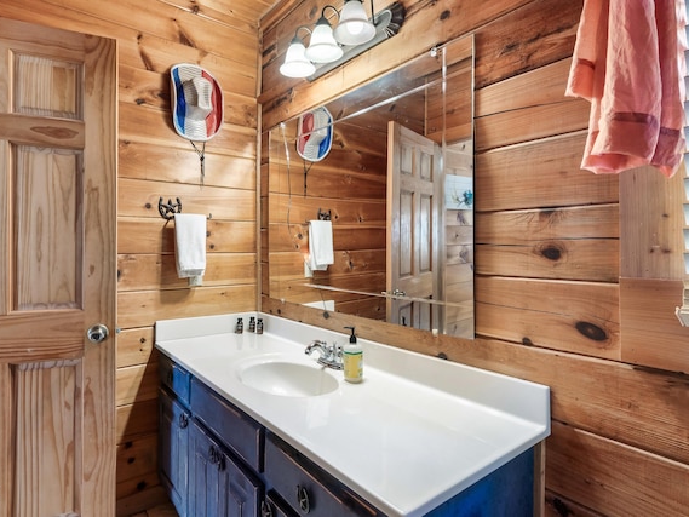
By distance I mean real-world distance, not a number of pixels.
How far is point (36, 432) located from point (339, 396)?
1090mm

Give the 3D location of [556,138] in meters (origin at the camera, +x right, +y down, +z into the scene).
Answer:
(0.52, -0.29, 0.98)

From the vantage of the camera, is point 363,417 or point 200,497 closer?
point 363,417

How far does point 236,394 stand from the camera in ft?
3.73

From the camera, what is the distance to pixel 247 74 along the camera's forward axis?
2.05 metres

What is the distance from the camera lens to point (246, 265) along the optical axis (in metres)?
2.07

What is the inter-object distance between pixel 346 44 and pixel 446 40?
40 centimetres

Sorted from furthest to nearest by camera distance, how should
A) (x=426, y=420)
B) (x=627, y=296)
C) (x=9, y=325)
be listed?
(x=9, y=325), (x=426, y=420), (x=627, y=296)

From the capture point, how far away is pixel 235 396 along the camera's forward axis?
3.67 ft

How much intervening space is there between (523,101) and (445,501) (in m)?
0.96

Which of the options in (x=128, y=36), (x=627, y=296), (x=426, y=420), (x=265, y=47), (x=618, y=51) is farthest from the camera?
(x=265, y=47)

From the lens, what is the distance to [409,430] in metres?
0.97

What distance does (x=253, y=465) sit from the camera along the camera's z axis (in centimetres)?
107

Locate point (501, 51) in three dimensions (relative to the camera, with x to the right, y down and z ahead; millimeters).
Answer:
(426, -562, 1083)

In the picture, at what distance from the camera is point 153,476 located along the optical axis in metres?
1.80

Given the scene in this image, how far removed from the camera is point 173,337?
5.96 feet

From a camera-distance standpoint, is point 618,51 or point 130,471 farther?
point 130,471

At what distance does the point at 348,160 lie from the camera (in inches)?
61.4

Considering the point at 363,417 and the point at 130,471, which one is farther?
the point at 130,471

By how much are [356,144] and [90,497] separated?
165 cm

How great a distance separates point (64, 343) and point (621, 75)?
5.63ft

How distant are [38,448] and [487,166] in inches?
69.0

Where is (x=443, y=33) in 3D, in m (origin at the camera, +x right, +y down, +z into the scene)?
(0.31, -0.70, 1.23)
